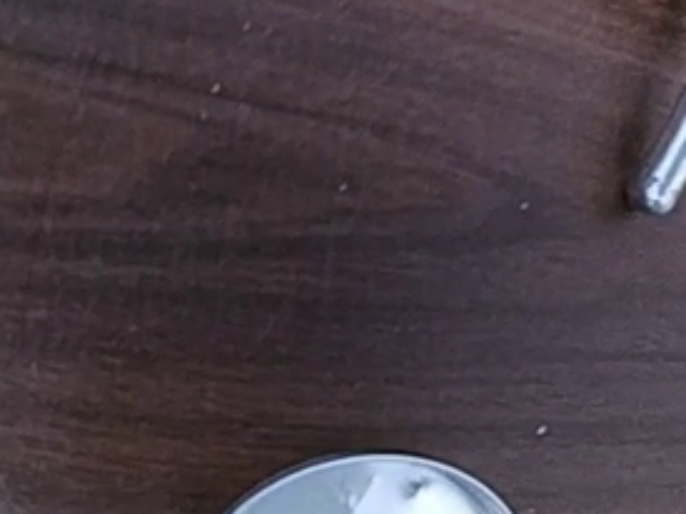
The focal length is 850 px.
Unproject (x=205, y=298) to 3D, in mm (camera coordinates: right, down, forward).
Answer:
(-29, 9, 180)

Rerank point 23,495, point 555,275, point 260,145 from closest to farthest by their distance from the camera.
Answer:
point 23,495
point 260,145
point 555,275

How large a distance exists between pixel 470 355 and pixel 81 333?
9.0cm

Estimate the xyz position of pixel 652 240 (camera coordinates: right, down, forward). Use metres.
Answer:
(0.084, -0.003, 0.220)

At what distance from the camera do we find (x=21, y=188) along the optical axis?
169 millimetres

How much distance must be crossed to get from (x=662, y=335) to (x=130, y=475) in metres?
0.141

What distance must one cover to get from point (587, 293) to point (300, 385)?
0.258 feet

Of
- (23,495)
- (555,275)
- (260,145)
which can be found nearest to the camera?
(23,495)

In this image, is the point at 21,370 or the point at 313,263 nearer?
the point at 21,370

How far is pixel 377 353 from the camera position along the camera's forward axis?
192 mm

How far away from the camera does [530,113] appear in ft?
0.689

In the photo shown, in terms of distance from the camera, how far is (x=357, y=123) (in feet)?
0.639

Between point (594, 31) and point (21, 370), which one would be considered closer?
point (21, 370)

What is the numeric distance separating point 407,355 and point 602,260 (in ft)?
0.196

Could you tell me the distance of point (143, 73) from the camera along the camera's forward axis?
7.06 inches

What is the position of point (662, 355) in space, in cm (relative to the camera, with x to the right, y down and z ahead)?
(8.7, 2.7, 21.8)

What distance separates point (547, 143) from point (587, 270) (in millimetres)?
34

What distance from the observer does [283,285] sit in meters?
0.186

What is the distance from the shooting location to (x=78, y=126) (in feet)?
0.571

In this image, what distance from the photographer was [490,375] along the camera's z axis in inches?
7.91

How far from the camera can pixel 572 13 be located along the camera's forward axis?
21.7cm
